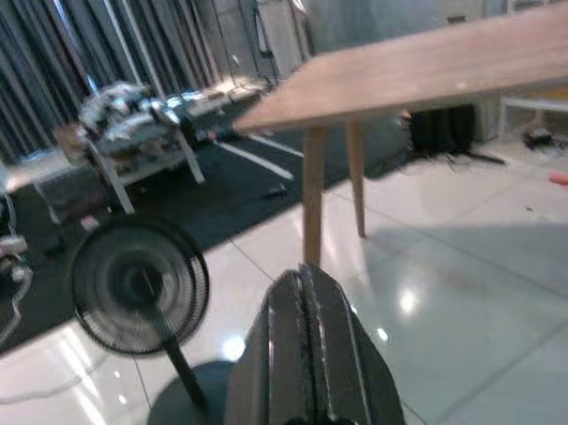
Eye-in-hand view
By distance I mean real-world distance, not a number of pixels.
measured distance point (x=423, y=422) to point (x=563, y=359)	322 mm.
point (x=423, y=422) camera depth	849 mm.
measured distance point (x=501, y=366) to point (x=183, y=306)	667 mm.
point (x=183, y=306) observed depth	833 mm.
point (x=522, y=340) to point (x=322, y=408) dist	1067 mm.
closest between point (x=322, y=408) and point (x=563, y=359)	Point (x=322, y=408).
